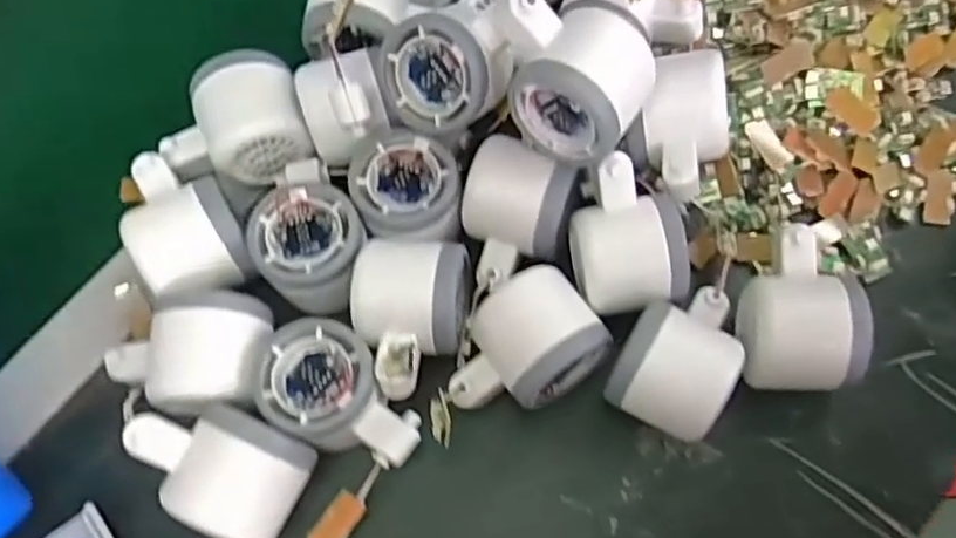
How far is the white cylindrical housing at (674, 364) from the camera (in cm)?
38.4
